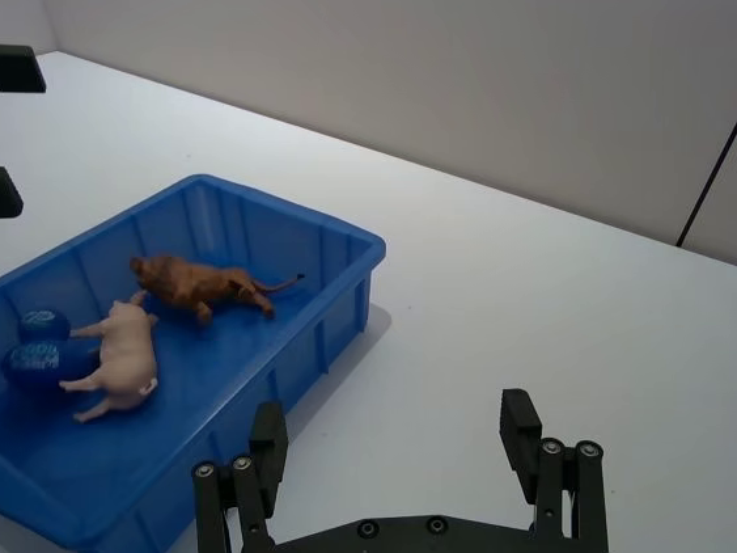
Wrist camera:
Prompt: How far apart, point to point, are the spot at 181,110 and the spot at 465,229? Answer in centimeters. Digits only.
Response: 42.7

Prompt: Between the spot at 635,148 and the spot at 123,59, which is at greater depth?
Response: spot at 123,59

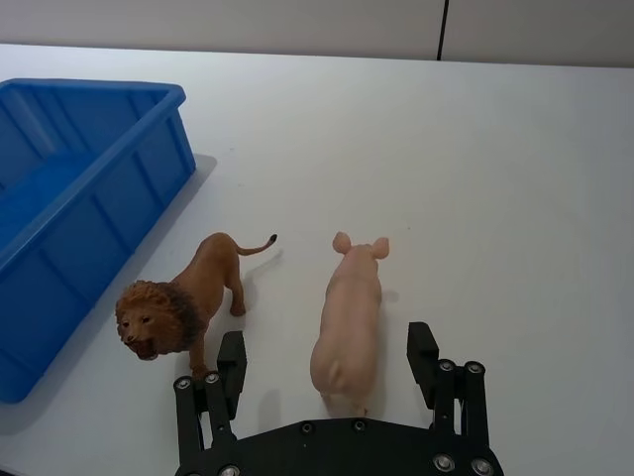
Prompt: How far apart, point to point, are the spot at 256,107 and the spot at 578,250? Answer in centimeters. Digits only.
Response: 32.4

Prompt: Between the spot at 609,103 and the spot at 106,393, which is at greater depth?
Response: spot at 609,103

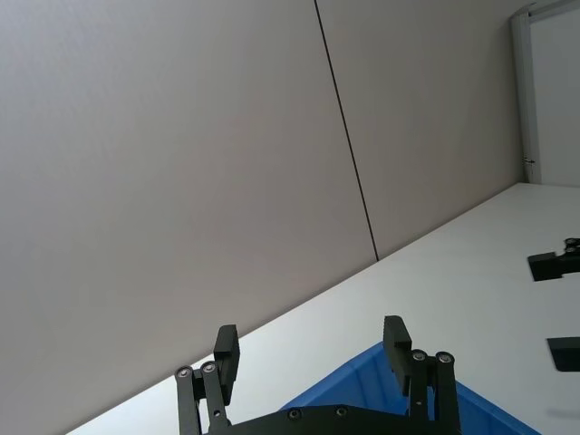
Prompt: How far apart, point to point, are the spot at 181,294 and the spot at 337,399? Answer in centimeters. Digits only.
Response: 27.7

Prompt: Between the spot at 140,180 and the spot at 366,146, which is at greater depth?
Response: spot at 366,146

